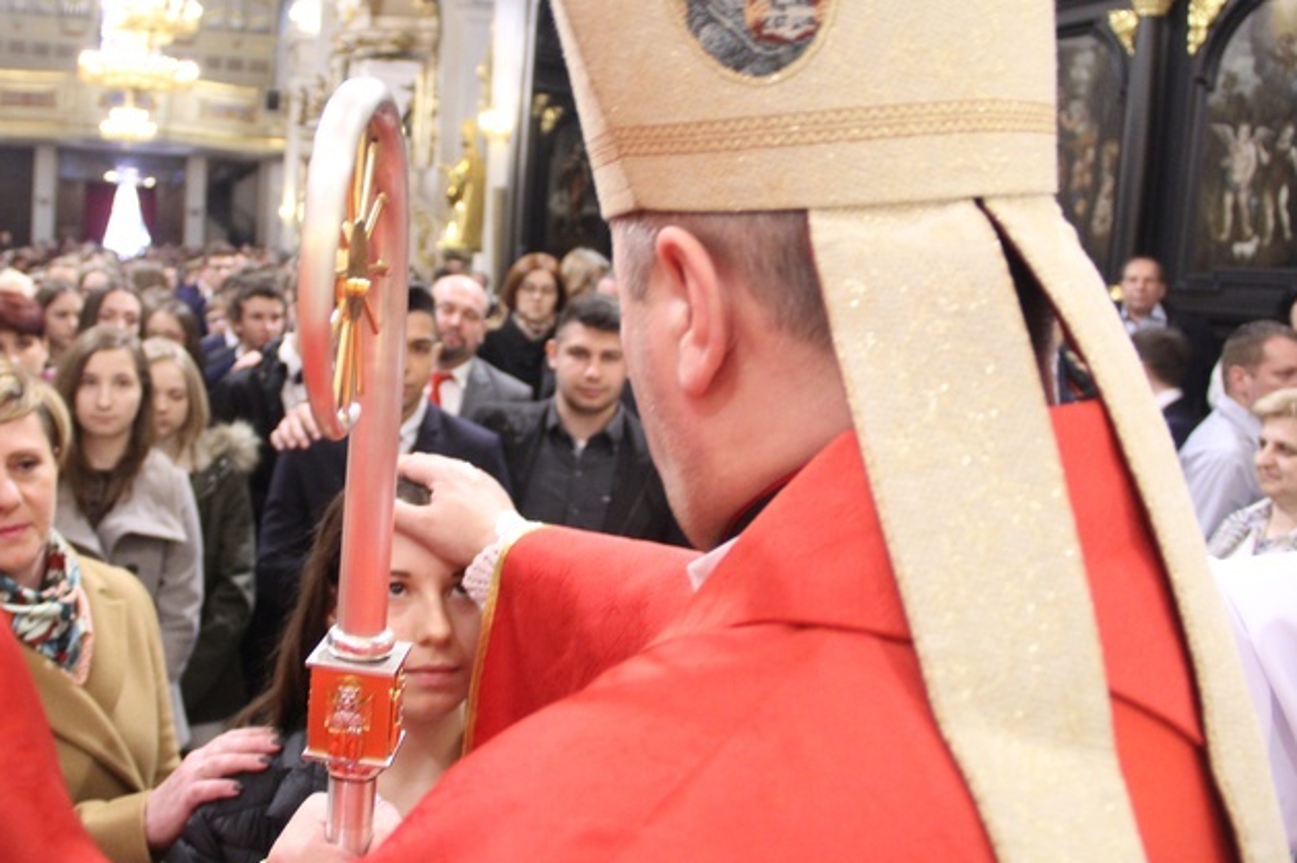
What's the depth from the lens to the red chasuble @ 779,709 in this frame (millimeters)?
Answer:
~1263 mm.
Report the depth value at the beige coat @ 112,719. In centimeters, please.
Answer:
~234.2 cm.
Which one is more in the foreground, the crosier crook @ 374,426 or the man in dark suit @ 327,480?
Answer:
The crosier crook.
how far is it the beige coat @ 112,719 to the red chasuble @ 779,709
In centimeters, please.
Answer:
~124.3 cm.
